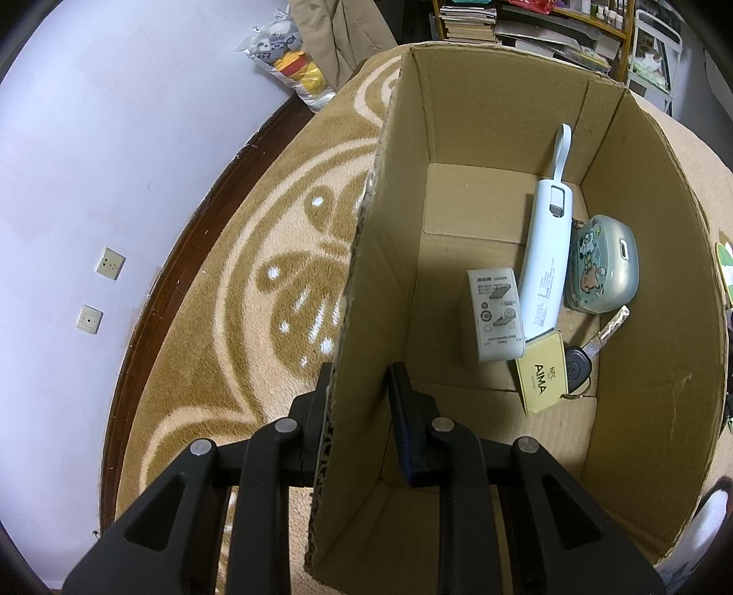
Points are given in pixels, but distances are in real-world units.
The segment joining point column 376, row 343 and point column 334, row 88 has a length of 1069mm.
The segment joining point column 435, row 267 and point column 467, row 443 has a length of 129mm.
The segment joining point column 531, row 439 and point column 425, row 131 has a length of 185mm.
From the lens, point column 270, row 83 is about 821mm away.
The distance from the camera to point column 531, row 439 is 64mm.
The depth at point column 425, row 131 is 165mm.
From the viewpoint, point column 435, row 267 is farther than point column 467, row 443 by approximately 112mm.
